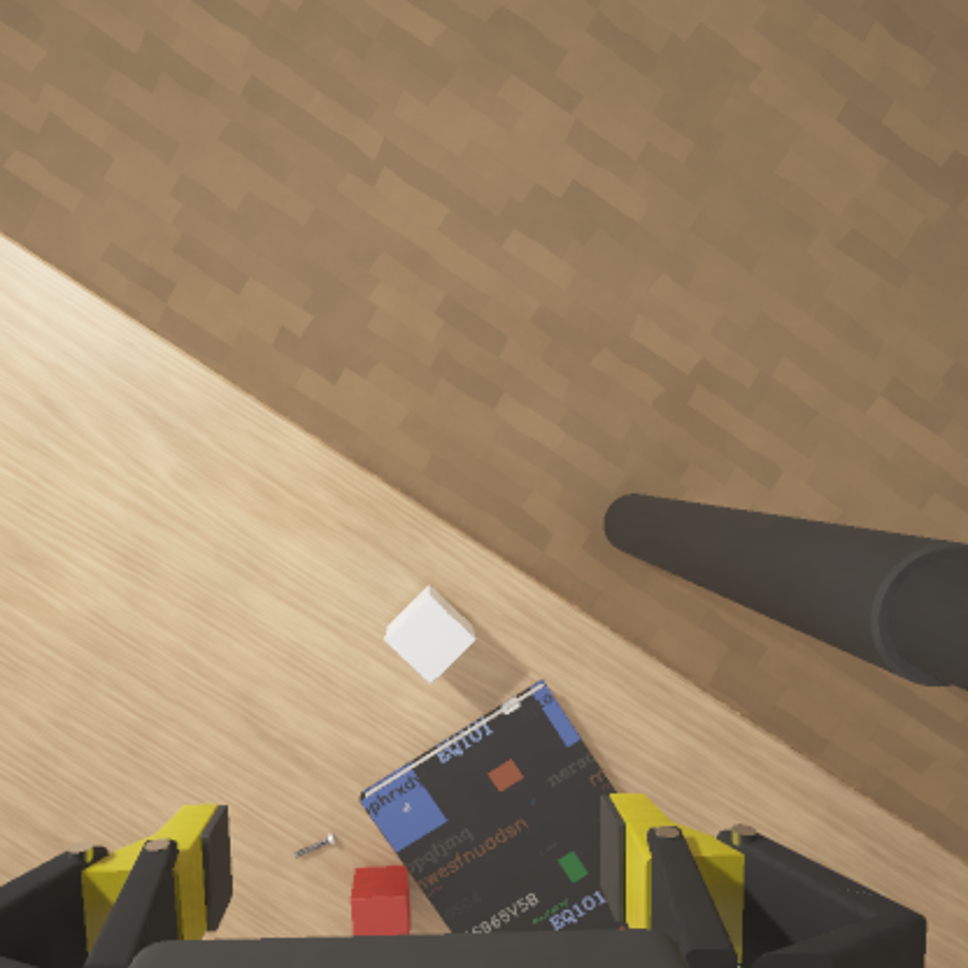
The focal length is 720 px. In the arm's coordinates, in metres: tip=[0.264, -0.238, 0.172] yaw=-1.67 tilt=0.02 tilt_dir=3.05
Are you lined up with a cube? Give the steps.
Cube: at (429, 634)
Spot straight below the gripper: (419, 615)
Offset right in the image ~ 0.005 m
Offset up in the image ~ -0.012 m
Image right, in the arm's axes = (cos(yaw), sin(yaw)) = (cos(-1.67), sin(-1.67)) = (-0.099, -0.995)
Image up, in the arm's axes = (-sin(yaw), cos(yaw)) = (0.995, -0.099)
Move = offset right * image right + offset up * image up = 0.005 * (-0.099, -0.995) + (-0.012) * (0.995, -0.099) = (-0.012, -0.004) m
New position = tip + move = (0.264, -0.238) + (-0.012, -0.004) = (0.252, -0.242) m
Length of the move = sqrt((-0.012)**2 + (-0.004)**2) = 0.013 m
Lined up (within 0.02 m)? 0.013 < 0.02, so yes
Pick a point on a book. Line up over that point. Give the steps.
Book: at (503, 822)
Spot straight below the gripper: (419, 615)
Offset right in the image ~ 0.050 m
Offset up in the image ~ -0.142 m
Image right, in the arm's axes = (cos(yaw), sin(yaw)) = (cos(-1.67), sin(-1.67)) = (-0.099, -0.995)
Image up, in the arm's axes = (-sin(yaw), cos(yaw)) = (0.995, -0.099)
Move = offset right * image right + offset up * image up = 0.050 * (-0.099, -0.995) + (-0.142) * (0.995, -0.099) = (-0.146, -0.036) m
New position = tip + move = (0.264, -0.238) + (-0.146, -0.036) = (0.118, -0.274) m
Length of the move = sqrt((-0.146)**2 + (-0.036)**2) = 0.150 m
Lined up already (within 0.02 m)? 0.150 >= 0.02, so no
